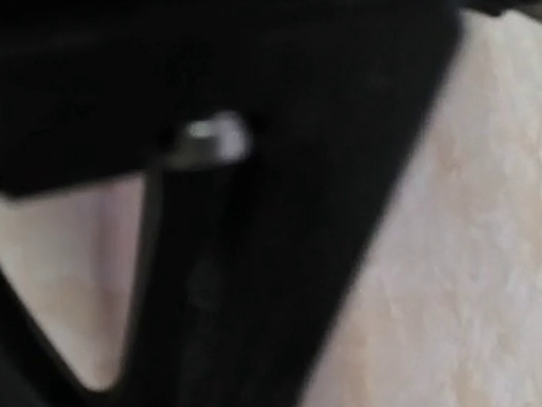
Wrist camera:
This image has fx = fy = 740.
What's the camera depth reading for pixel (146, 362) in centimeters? 10.5 cm
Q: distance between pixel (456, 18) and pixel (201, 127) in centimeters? 2.5 cm
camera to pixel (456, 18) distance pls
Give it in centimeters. 6.4 cm
